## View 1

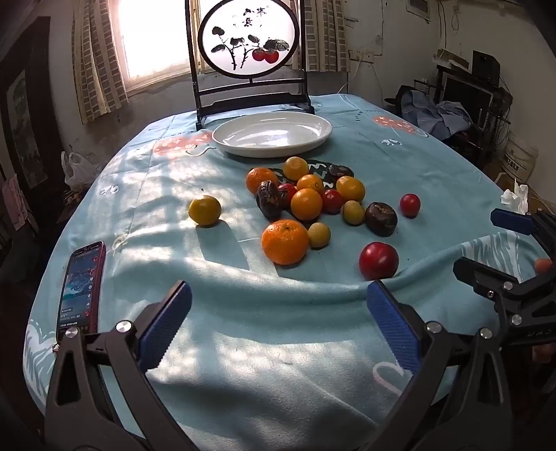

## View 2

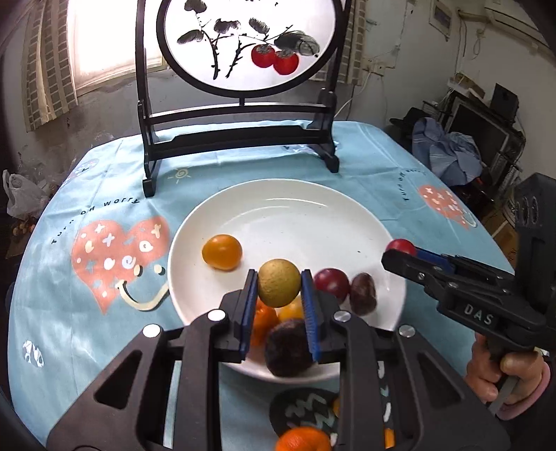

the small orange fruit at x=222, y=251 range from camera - 20.9 cm
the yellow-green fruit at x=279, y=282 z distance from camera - 11.0 cm
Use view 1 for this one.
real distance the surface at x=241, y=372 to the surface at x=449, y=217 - 32.5 cm
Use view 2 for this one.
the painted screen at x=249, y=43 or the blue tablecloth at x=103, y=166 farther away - The blue tablecloth
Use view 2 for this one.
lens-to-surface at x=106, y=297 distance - 17.4 cm
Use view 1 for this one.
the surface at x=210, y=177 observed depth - 34.4 cm
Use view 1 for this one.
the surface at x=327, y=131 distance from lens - 40.1 cm
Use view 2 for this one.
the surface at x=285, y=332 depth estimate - 14.2 cm
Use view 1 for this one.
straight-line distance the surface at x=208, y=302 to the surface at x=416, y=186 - 34.5 cm
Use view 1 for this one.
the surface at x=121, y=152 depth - 46.6 cm
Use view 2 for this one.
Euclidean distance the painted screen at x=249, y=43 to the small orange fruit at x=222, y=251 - 31.9 cm
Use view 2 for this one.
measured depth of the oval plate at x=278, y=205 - 29.7 cm
